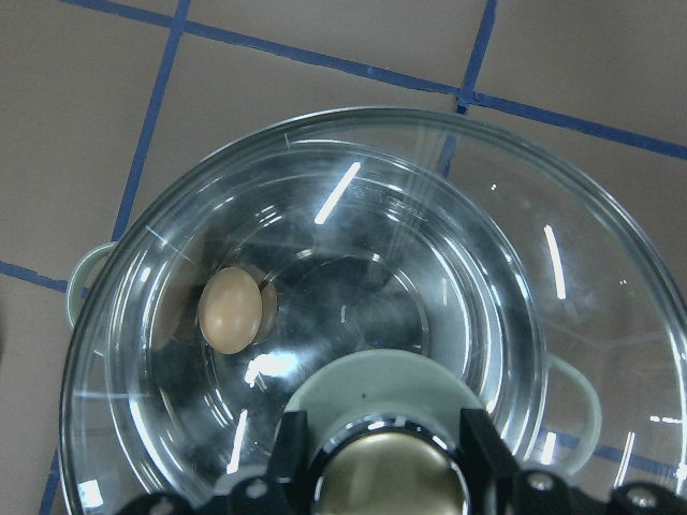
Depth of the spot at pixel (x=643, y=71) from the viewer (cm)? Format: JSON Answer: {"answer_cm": 37.9}
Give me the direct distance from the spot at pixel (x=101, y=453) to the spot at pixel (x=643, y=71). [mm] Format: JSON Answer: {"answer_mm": 435}
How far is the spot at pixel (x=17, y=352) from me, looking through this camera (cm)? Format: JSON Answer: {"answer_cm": 42.2}
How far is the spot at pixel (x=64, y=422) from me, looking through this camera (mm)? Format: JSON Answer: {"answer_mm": 203}
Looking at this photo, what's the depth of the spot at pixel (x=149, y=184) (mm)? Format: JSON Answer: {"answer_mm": 413}
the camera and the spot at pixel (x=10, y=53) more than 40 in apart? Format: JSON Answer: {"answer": false}
